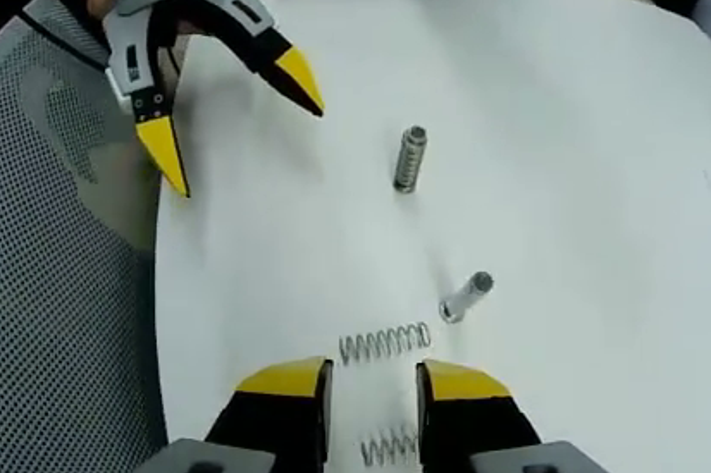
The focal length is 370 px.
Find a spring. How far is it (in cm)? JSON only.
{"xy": [389, 343], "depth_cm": 20.7}
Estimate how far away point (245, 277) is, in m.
0.224
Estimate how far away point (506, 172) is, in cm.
27.8
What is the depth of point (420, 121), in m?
0.301
